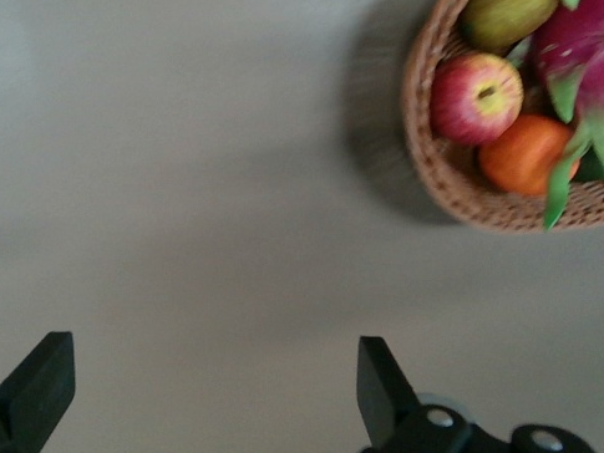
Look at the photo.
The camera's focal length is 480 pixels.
<question>I need the width of the red-and-yellow apple.</question>
<answer>About 6.8cm.</answer>
<question>Find the depth of the red-and-yellow apple.</question>
<answer>About 35.9cm.</answer>
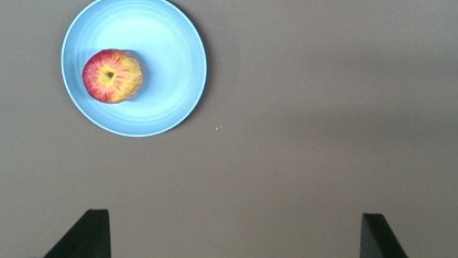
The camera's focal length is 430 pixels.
<question>Find the depth of the red-and-yellow apple seen at column 111, row 74.</question>
<answer>About 54.4cm.</answer>
